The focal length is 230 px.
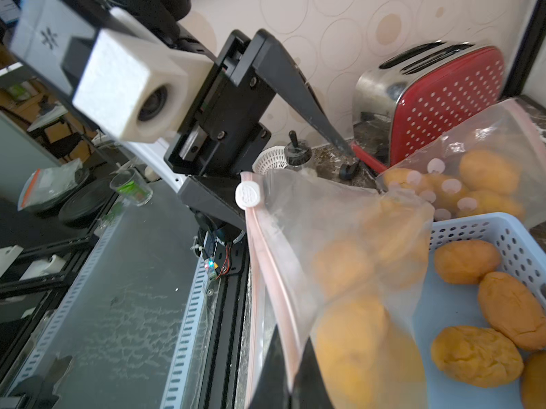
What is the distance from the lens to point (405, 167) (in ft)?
1.227

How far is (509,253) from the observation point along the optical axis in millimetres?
297

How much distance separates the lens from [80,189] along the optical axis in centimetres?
130.1

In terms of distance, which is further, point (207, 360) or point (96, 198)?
point (96, 198)

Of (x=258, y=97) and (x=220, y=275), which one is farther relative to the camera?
(x=220, y=275)

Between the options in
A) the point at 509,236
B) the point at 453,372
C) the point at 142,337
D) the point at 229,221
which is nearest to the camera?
the point at 229,221

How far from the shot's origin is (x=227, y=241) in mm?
529

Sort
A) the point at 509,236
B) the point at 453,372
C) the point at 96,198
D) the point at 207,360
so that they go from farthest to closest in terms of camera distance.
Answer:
the point at 96,198 → the point at 207,360 → the point at 509,236 → the point at 453,372

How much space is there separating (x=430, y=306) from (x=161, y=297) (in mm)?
517

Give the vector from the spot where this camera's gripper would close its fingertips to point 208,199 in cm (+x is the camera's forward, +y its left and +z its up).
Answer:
(7.2, 5.3, 5.3)

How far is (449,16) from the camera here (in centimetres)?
49.1

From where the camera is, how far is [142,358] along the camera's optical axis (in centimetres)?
44.5

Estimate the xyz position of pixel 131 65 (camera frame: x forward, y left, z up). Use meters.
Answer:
(0.082, 0.048, 0.045)

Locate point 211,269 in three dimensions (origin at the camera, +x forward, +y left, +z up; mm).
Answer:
(497, 129, -127)

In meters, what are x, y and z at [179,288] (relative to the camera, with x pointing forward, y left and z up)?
(0.519, 0.202, -0.171)

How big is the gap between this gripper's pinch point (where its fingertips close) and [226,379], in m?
0.366

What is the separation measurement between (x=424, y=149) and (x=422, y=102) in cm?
9.3

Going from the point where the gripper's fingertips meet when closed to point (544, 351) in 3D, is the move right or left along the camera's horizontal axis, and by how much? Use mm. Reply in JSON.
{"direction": "right", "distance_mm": 300}

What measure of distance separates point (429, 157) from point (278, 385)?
38.1 centimetres

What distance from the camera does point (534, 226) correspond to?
349 millimetres

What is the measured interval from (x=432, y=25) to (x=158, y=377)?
0.883 metres

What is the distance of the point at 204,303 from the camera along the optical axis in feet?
1.553

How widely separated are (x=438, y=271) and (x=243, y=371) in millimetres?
340

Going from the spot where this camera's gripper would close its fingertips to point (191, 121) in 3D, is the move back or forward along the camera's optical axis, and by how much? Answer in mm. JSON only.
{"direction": "forward", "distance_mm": 71}

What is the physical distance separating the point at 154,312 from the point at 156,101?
1.685ft

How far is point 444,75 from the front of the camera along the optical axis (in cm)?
36.6
